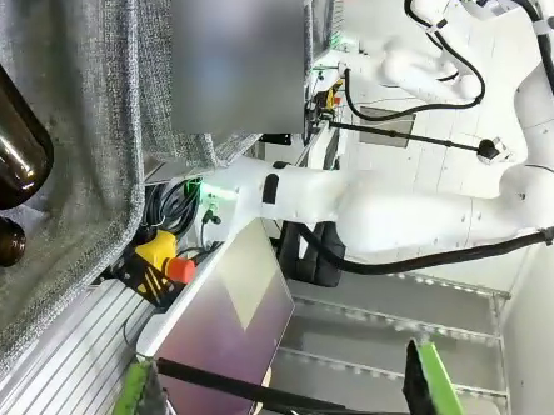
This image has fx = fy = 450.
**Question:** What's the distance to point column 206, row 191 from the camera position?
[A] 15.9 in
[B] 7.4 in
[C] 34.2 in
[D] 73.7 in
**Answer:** C

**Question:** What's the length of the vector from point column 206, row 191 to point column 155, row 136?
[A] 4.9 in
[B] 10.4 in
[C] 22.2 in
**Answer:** C

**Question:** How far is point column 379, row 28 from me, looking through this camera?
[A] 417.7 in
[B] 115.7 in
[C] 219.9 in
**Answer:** B

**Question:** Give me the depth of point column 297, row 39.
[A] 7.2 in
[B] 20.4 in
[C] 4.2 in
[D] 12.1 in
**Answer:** B

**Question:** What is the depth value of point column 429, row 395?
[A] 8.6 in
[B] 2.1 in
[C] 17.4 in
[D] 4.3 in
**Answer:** D

